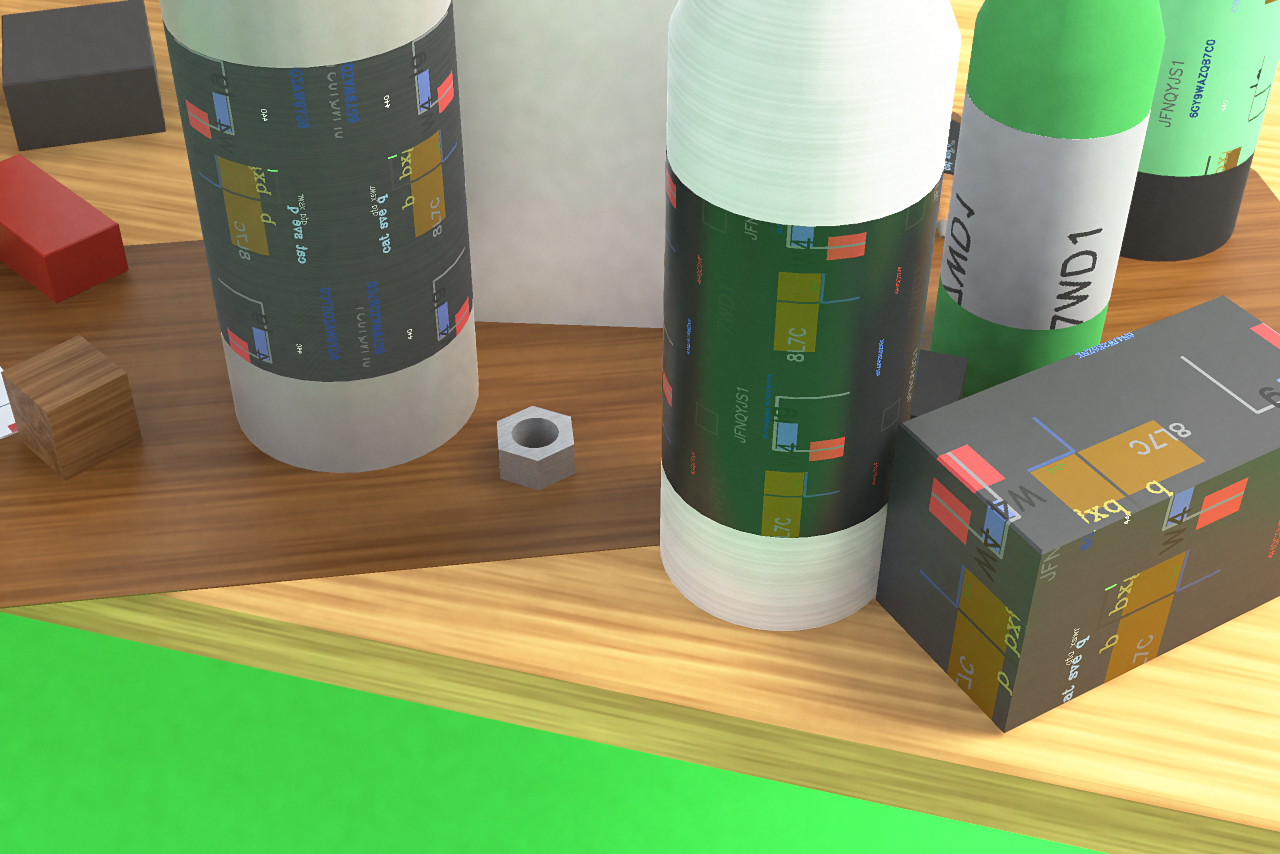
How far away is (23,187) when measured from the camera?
2.292 feet

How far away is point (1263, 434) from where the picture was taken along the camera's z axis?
1.649ft

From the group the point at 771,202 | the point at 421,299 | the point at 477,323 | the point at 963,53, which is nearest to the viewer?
the point at 771,202

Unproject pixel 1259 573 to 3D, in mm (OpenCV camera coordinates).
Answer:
(192, 45, 539)

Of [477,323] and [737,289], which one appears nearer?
[737,289]

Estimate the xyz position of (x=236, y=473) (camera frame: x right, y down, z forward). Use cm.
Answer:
(-13.9, 1.6, 60.0)

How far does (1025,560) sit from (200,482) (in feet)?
0.932

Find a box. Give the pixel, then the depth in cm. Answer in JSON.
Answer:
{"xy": [80, 74], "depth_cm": 75.0}

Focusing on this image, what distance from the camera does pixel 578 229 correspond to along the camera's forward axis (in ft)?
2.097

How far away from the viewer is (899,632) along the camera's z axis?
54.4 centimetres

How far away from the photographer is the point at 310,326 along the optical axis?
1.838 ft

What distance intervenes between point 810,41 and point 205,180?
0.707ft

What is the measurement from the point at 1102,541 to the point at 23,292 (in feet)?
1.409

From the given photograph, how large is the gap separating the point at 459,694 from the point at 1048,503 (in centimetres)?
19.4

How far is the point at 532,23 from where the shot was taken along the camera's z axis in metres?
0.587

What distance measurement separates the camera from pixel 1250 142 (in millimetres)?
680

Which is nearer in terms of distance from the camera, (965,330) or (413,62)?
(413,62)

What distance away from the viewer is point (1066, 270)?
1.913 ft
